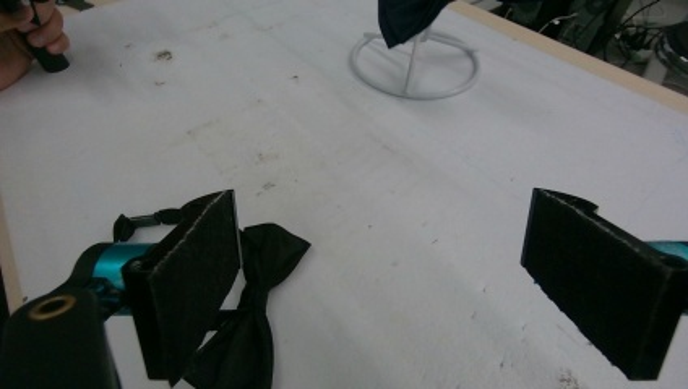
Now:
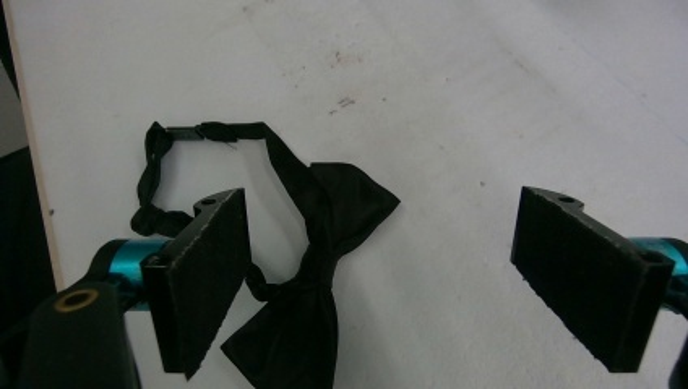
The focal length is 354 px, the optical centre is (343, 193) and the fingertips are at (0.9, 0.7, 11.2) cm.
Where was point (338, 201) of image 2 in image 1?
[264, 249]
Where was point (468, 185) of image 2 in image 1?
[359, 228]
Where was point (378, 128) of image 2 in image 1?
[293, 200]
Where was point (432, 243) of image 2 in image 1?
[338, 272]
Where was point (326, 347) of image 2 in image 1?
[264, 357]
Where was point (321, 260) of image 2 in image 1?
[255, 290]
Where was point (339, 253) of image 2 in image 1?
[269, 285]
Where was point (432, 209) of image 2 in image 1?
[335, 248]
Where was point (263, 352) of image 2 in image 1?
[215, 368]
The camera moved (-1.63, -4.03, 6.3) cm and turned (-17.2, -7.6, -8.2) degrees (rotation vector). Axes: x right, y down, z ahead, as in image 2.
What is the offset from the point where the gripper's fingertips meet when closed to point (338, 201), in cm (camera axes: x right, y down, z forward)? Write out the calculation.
Match in image 1: (264, 249)
Lens distortion: small
With the camera's turn undone = (264, 249) rotated by (17.2, 7.6, 8.2) degrees = (313, 134)
Parallax in y = 134 − 201 = -67 px
Pixels from centre = 134 − 193 = -59 px
Depth = (focal length × move down − pixels from centre × move ahead) / parallax = (354 × (-4.03) − (-59) × 6.3) / (-67) = (-1426.62 − (-371.7)) / (-67) = -1054.92 / (-67) = 15.7 cm
Right of the camera = (x − centre x) × depth / focal length = (338 − 343) × 15.7 / 354 = -0.2 cm
Down from the camera = (y − centre y) × depth / focal length = (201 − 193) × 15.7 / 354 = 0.4 cm
From the fingertips = (right, down, depth) − fingertips = (-0.2, 0.4, 15.7) − (0.9, 0.7, 11.2) = (-1.1, -0.3, 4.5) cm
Between the fingers? no
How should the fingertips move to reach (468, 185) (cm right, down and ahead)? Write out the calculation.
Match in image 1: (359, 228)
Lens distortion: small
With the camera's turn undone = (359, 228) rotated by (17.2, 7.6, 8.2) degrees = (410, 126)
Parallax in y = 126 − 185 = -59 px
Pixels from centre = 126 − 193 = -67 px
Depth = (focal length × move down − pixels from centre × move ahead) / parallax = (354 × (-4.03) − (-67) × 6.3) / (-59) = (-1426.62 − (-422.1)) / (-59) = -1004.52 / (-59) = 17.0 cm
Right of the camera = (x − centre x) × depth / focal length = (468 − 343) × 17.0 / 354 = 6.0 cm
Down from the camera = (y − centre y) × depth / focal length = (185 − 193) × 17.0 / 354 = -0.4 cm
From the fingertips = (right, down, depth) − fingertips = (6.0, -0.4, 17.0) − (0.9, 0.7, 11.2) = (5.1, -1.1, 5.8) cm
Between the fingers? no
